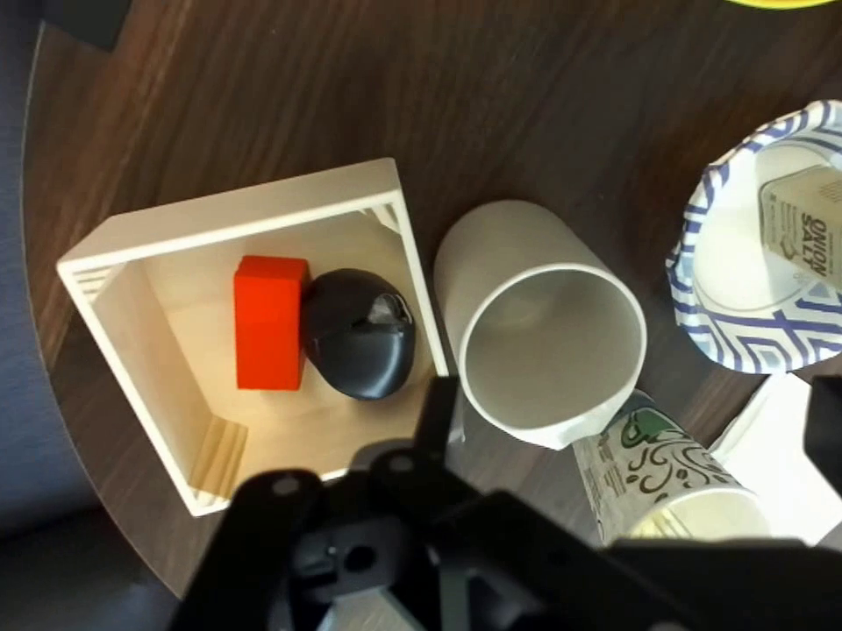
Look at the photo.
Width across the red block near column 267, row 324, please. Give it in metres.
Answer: ~0.029 metres
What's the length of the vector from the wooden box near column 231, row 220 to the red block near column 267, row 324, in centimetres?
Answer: ~5.7 centimetres
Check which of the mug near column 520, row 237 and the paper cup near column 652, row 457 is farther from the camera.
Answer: the paper cup
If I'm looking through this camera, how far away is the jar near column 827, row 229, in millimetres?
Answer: ~307 millimetres
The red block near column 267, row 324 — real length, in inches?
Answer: ~2.5 inches
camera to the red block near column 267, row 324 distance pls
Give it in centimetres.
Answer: ~29.3 centimetres
